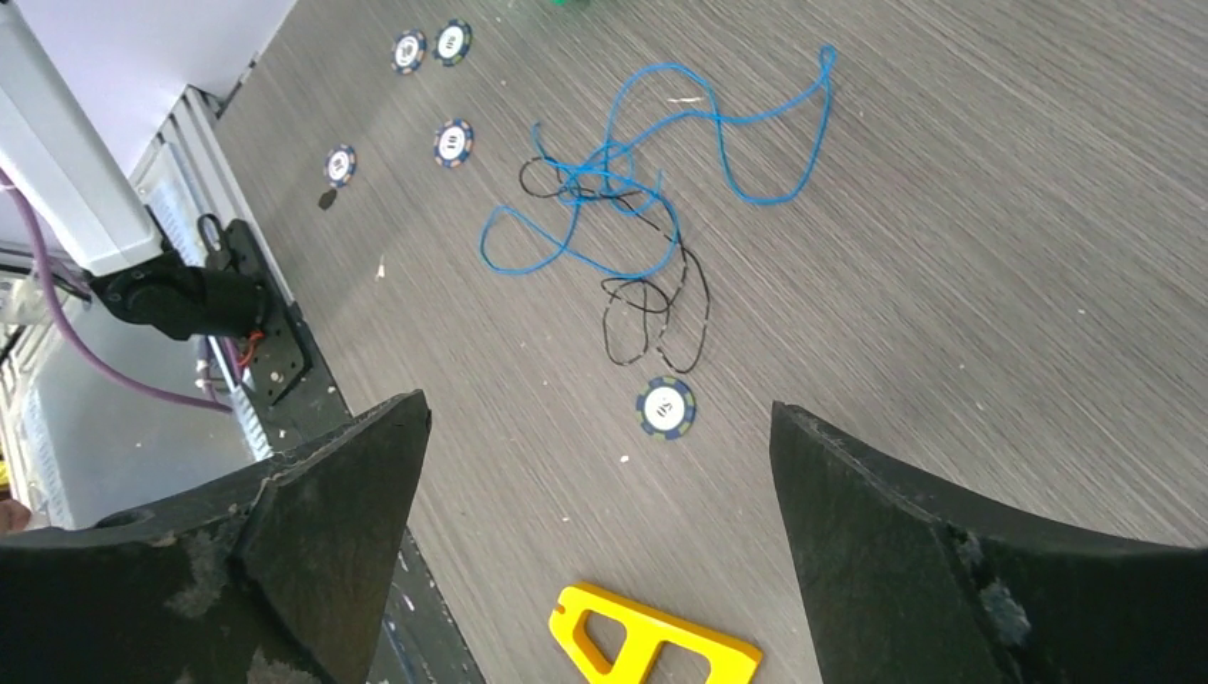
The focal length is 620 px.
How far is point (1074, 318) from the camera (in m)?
0.299
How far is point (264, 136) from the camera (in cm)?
63.3
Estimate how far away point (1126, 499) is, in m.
0.283
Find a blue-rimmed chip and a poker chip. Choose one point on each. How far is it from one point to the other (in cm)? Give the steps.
Blue-rimmed chip: at (455, 39), depth ~ 51.3 cm
Poker chip: at (664, 399), depth ~ 39.4 cm
Difference across the image ~ 33.4 cm
Depth difference = 51.3 - 39.4 = 11.9 cm
Straight-line distance = sqrt(difference across the image**2 + depth difference**2) = sqrt(33.4**2 + 11.9**2) = 35.5 cm
